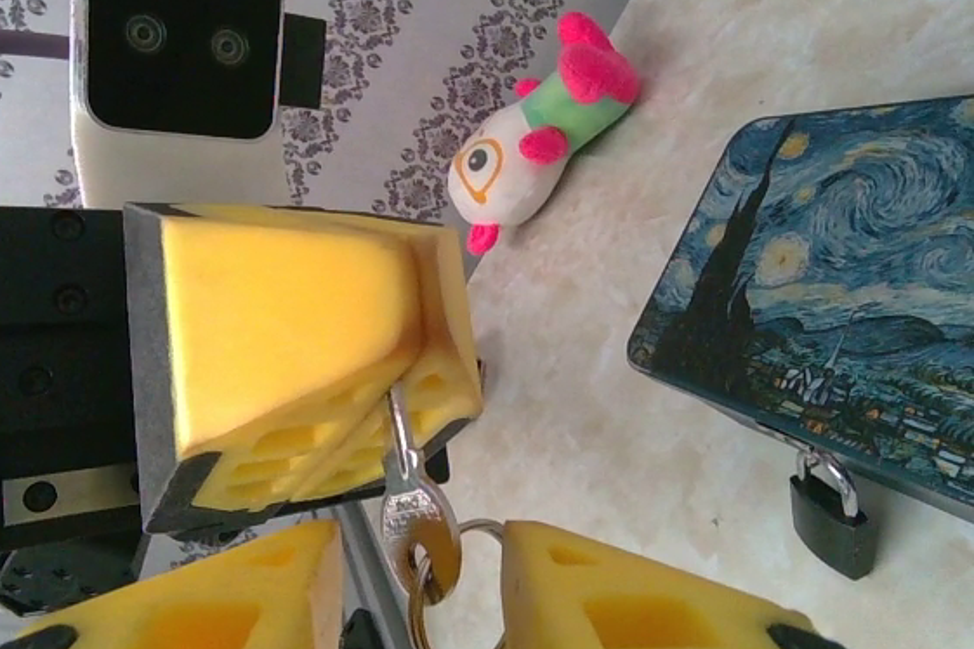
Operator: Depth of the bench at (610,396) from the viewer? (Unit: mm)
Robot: It's roughly 424 millimeters from the lens.
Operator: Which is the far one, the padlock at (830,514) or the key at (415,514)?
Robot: The padlock, it's more distant.
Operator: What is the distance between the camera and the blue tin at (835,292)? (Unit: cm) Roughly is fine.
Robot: Looks like 24 centimeters.
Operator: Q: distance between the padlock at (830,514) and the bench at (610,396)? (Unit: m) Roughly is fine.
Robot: approx 0.18 meters
